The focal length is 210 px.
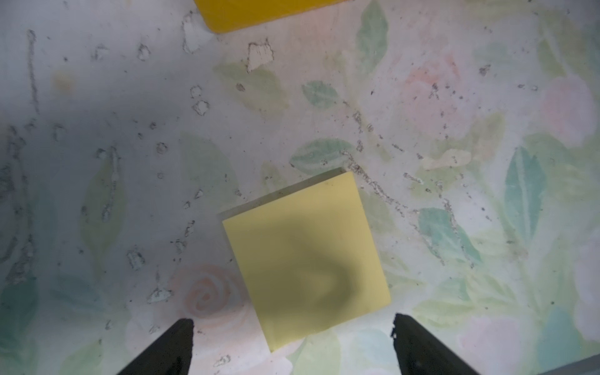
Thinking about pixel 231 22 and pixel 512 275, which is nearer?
pixel 231 22

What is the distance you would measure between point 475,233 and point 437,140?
5.8cm

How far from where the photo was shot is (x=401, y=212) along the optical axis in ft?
0.407

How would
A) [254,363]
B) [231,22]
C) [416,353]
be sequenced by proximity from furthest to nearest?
[254,363] → [231,22] → [416,353]

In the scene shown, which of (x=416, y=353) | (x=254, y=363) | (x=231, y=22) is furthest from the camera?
(x=254, y=363)

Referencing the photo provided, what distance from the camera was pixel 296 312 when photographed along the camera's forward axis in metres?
0.121

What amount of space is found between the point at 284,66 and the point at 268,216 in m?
0.078

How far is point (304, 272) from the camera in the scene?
0.119 m

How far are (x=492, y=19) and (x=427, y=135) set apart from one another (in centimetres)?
6.7

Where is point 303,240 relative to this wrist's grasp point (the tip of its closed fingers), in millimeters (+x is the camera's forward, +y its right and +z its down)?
(23, 5, -29)

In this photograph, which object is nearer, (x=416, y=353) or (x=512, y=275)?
(x=416, y=353)

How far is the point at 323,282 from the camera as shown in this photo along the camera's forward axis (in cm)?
12.0

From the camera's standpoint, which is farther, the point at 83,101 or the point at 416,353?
the point at 83,101

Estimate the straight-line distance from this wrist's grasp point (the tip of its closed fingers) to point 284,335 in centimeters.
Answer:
3.6

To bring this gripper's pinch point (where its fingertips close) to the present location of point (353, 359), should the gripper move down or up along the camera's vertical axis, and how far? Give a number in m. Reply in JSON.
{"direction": "down", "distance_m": 0.042}

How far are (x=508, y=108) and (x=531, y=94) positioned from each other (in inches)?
0.59

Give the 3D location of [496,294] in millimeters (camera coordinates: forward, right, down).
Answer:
(130, 127, 54)

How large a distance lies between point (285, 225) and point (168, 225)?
67mm

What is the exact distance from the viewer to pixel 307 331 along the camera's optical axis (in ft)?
0.402

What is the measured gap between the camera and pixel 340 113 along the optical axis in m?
0.118

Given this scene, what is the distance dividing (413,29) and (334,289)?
142 millimetres

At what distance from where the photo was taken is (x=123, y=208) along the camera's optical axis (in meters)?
0.119

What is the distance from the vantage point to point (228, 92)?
0.115 m

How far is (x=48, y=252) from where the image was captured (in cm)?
11.9

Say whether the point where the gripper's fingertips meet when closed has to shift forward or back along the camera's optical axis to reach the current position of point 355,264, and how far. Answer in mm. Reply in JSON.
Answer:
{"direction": "forward", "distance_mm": 25}

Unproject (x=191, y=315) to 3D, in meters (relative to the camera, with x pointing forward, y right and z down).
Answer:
(0.125, -0.060, 0.063)

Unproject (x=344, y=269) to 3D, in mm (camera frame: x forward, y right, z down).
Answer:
(120, 29, 37)
